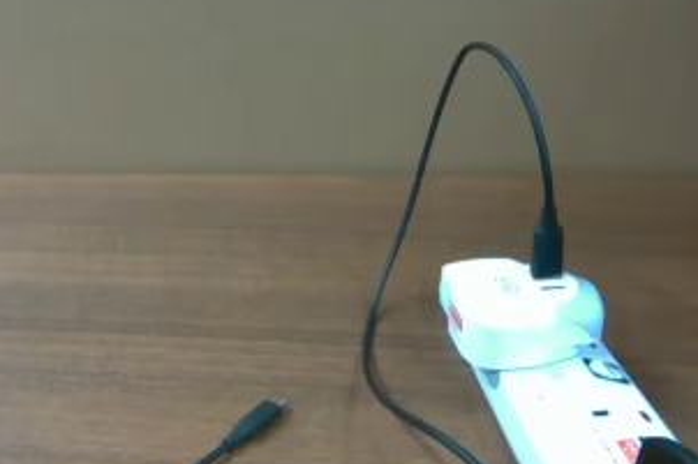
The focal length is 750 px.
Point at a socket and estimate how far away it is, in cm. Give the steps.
Pixel: (567, 405)
Endpoints: (511, 447), (635, 384)
Span in pixels = √((635 − 511)² + (447 − 384)²) = 139 px
Real span ≈ 6.6 cm
Depth = focal length × real span / span in pixels = 750 × 6.6 / 139 = 35.6 cm
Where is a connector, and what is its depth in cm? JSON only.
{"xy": [264, 416], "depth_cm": 36.1}
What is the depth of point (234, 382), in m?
0.392
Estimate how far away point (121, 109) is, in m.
0.635
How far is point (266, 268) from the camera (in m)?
0.494
